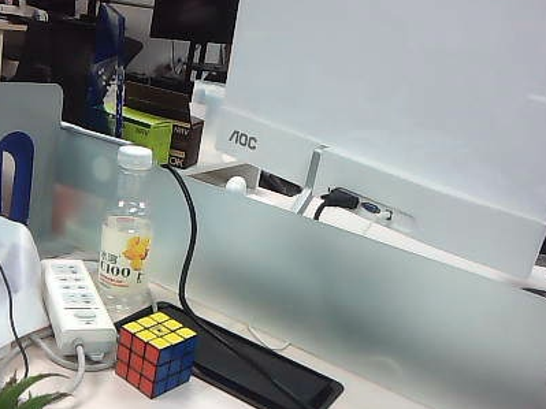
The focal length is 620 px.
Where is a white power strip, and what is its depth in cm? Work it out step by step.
Location: (82, 322)
Edge pixels: (47, 314), (99, 299)
Apparent size = sqrt((99 - 47)^2 + (314 - 299)^2) = 54 px
Physical size: about 6.0 cm
Distance from the camera = focal length * physical size / apparent size = 620 * 6.0 / 54 = 68.9 cm
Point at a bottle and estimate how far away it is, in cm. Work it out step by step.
Location: (125, 251)
Edge pixels: (123, 314), (126, 145)
Apparent size = sqrt((126 - 123)^2 + (314 - 145)^2) = 169 px
Physical size: about 20.5 cm
Distance from the camera = focal length * physical size / apparent size = 620 * 20.5 / 169 = 75.2 cm
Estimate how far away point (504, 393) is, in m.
0.644
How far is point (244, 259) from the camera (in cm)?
78.0
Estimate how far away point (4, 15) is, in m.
3.916
